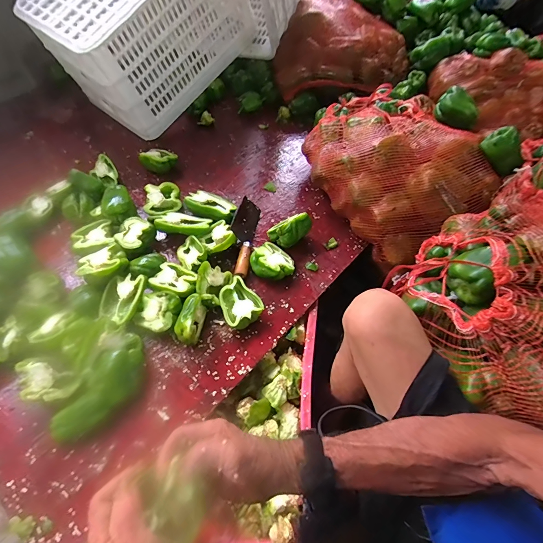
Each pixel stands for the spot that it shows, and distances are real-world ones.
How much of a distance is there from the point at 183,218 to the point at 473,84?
1.019 metres

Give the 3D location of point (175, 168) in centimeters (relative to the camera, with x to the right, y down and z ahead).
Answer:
(-26.2, -28.2, 88.0)

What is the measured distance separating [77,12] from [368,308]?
0.922 meters

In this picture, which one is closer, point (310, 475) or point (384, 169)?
point (310, 475)

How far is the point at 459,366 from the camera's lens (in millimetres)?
443

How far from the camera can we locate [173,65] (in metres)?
0.864

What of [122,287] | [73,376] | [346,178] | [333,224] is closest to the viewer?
[73,376]

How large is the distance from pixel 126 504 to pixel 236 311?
0.359m

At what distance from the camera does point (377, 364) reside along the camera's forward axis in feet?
1.416

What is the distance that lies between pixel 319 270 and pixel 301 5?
0.874 m

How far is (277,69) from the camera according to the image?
39.52 inches

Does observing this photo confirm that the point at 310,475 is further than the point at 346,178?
No

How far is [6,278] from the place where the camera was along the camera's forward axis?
625 millimetres

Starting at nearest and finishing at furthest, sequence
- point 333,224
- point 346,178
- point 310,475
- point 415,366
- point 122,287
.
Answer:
point 310,475 < point 415,366 < point 122,287 < point 346,178 < point 333,224

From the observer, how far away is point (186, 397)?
561 millimetres

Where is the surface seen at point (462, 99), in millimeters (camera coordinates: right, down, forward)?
(413, -372, 698)

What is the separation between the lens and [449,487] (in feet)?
1.073

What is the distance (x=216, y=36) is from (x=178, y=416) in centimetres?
97.4

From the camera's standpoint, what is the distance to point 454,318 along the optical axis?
1.554ft

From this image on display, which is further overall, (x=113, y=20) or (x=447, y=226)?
(x=113, y=20)

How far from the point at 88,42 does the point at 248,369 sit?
2.560 ft

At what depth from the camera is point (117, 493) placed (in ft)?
1.016

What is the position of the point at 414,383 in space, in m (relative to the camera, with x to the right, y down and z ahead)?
(0.181, 0.141, 0.407)
